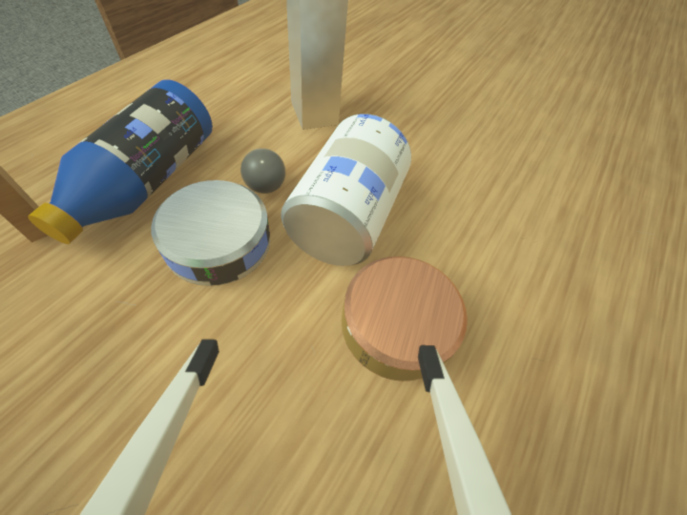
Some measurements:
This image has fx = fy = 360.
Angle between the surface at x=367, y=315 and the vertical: 90°
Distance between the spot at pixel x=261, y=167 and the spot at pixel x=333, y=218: 9.9cm
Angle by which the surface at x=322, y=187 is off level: 12°
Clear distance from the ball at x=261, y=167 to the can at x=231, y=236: 1.2cm
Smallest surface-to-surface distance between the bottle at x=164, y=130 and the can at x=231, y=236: 2.4cm
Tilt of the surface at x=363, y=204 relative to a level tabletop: 36°
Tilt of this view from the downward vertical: 34°
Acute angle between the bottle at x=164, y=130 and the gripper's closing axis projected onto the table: 69°
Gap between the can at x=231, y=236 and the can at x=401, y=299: 7.5cm
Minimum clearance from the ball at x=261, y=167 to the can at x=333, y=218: 2.8cm
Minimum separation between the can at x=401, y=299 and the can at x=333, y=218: 0.5cm
